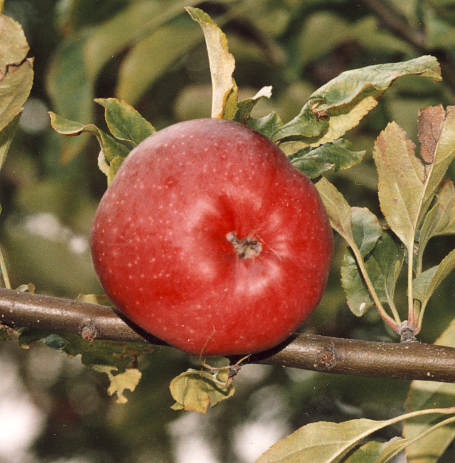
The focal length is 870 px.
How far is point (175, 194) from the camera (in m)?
0.24
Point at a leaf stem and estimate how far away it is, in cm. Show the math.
Pixel: (374, 294)
Edge pixels: (351, 246), (397, 332)
Apparent span = √((397 − 351)² + (332 − 246)²) = 98 px
Real span ≈ 3.3 cm
Distance = focal length × real span / apparent span = 870 × 3.3 / 98 = 29.3 cm
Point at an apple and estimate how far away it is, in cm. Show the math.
Pixel: (212, 238)
Edge pixels: (123, 163), (306, 317)
Apparent span = √((306 − 123)² + (317 − 163)²) = 239 px
Real span ≈ 6.8 cm
Distance = focal length × real span / apparent span = 870 × 6.8 / 239 = 24.8 cm
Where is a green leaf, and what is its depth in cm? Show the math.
Pixel: (350, 99)
Edge pixels: (274, 140), (432, 56)
Apparent span = √((432 − 274)² + (140 − 56)²) = 179 px
Real span ≈ 5.5 cm
Distance = focal length × real span / apparent span = 870 × 5.5 / 179 = 26.7 cm
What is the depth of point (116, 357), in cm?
32.0
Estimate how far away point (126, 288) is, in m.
0.25
